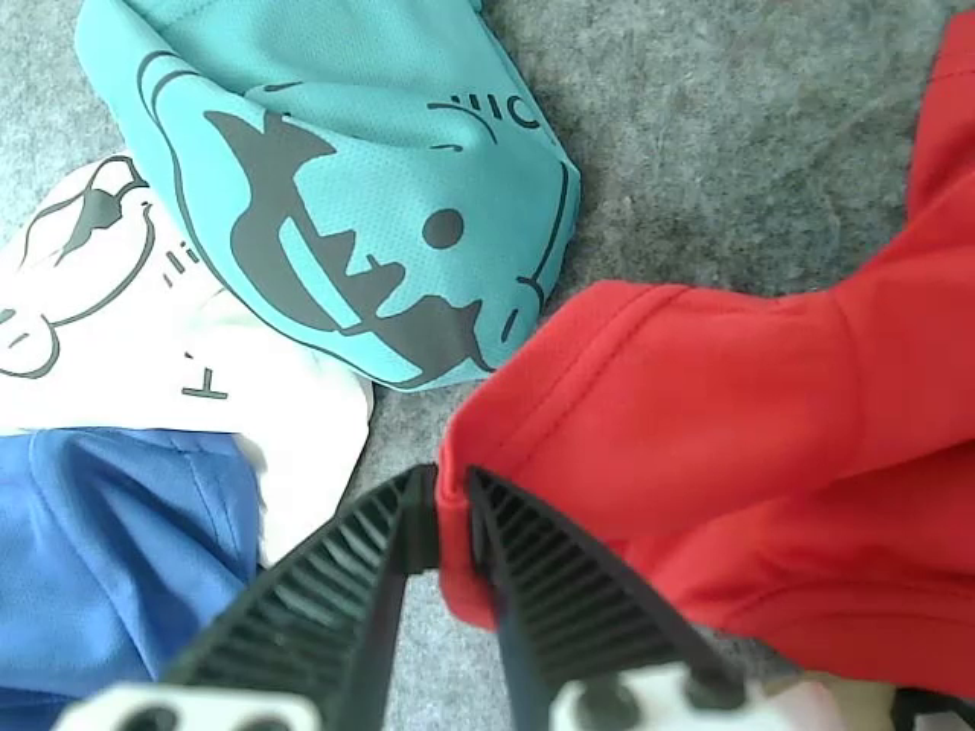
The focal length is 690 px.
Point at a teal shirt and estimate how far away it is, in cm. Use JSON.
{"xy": [354, 156], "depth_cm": 15.9}
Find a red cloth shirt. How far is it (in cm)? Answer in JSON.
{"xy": [770, 453], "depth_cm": 15.6}
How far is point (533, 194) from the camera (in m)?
0.190
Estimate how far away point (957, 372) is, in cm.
15.1
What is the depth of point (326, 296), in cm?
17.6
